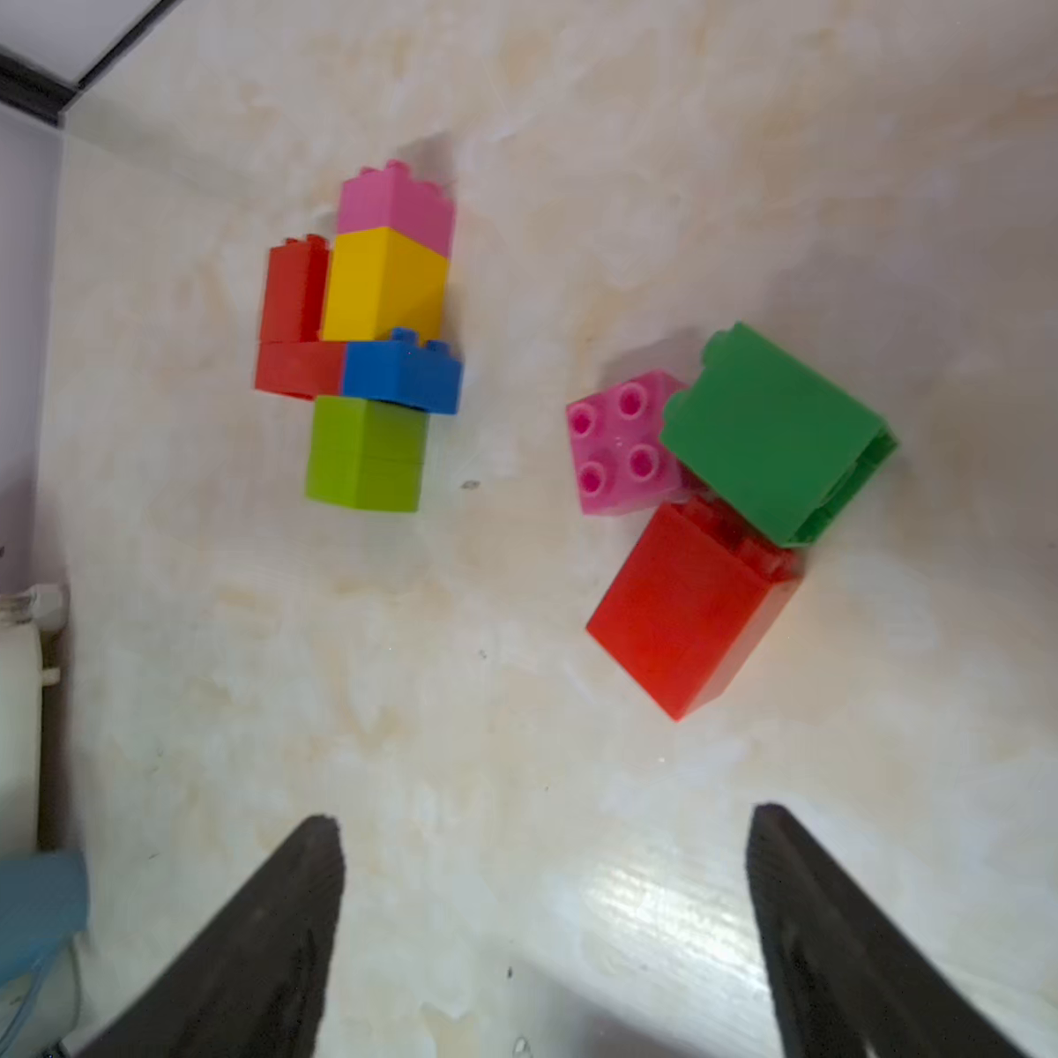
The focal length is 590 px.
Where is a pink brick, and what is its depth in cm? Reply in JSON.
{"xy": [385, 200], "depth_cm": 21.2}
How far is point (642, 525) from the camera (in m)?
0.182
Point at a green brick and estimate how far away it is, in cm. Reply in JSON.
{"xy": [786, 446], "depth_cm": 12.9}
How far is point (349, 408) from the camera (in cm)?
21.8
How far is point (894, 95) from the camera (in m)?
0.147
